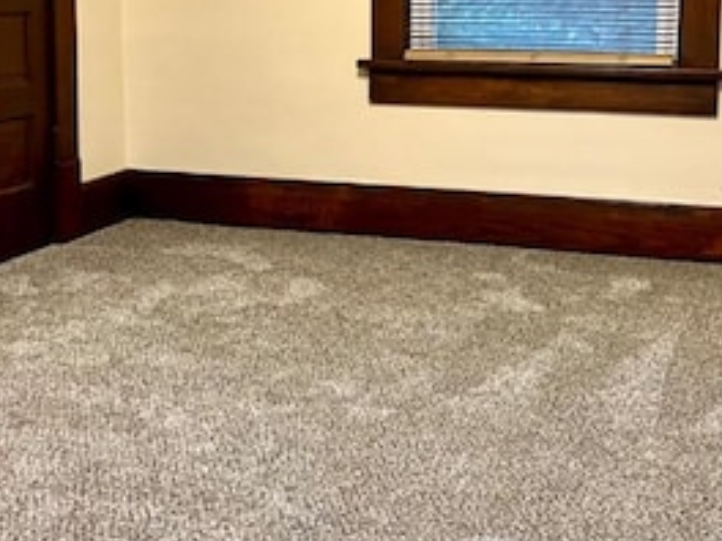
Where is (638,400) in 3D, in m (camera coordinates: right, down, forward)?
(0.67, 0.31, 2.94)

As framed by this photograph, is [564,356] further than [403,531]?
Yes

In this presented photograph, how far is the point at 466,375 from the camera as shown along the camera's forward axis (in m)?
3.12

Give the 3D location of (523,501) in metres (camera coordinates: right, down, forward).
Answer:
(0.32, 0.44, 2.40)

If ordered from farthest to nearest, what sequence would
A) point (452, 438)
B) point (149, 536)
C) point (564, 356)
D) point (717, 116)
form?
point (717, 116), point (564, 356), point (452, 438), point (149, 536)

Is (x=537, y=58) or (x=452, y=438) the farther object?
(x=537, y=58)

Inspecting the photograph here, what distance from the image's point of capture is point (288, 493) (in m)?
2.44

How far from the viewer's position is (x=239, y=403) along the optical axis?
2.93m

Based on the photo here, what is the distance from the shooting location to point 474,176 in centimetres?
454

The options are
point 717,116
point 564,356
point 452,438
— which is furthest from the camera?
point 717,116

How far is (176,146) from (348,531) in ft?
9.56

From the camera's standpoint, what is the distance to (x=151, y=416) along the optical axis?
2851 millimetres

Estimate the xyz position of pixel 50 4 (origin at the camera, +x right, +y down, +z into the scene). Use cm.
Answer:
(-113, -97, 438)

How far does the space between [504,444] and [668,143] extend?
6.38ft

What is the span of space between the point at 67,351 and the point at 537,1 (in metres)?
2.08

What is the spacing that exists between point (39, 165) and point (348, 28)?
125cm

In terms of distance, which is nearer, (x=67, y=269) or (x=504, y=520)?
(x=504, y=520)

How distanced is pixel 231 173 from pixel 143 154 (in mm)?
396

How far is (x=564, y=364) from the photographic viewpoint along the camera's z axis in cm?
320

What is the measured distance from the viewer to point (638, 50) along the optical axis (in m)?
4.21

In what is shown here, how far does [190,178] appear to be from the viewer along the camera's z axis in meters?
4.91

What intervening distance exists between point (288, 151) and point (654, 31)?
149cm

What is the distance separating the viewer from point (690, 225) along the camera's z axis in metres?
4.27
